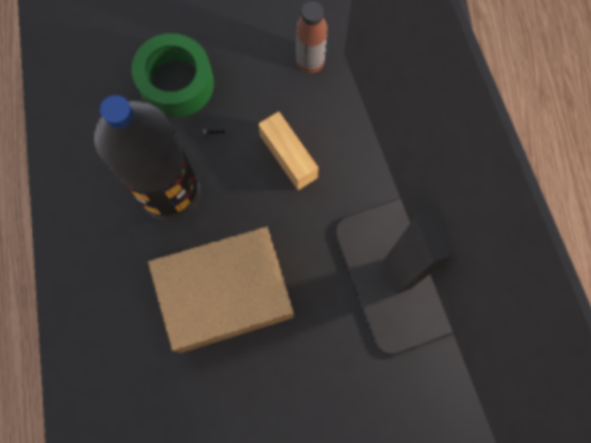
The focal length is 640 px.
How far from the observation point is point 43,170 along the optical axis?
3.298 ft

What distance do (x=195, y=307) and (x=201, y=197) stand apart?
0.19m

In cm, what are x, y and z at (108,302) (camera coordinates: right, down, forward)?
(-26.9, 11.8, 95.7)

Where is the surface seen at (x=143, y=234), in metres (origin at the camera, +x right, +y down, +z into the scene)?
(-0.225, 0.021, 0.982)

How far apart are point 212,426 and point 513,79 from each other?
155.3 cm

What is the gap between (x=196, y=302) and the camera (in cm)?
88.8

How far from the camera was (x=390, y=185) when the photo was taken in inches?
39.39

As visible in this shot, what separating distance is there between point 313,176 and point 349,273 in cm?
15.7

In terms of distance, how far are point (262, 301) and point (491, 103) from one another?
0.49 m

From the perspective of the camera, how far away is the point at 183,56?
1033 millimetres

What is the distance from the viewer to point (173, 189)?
85.9 cm

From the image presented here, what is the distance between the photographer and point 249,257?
904mm

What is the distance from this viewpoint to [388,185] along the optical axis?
1001 millimetres

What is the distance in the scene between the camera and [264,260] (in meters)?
0.90

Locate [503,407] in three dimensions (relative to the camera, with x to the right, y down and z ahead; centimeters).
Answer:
(23.3, 20.9, 69.4)

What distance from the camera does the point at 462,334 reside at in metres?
0.76

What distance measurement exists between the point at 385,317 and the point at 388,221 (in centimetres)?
14.7
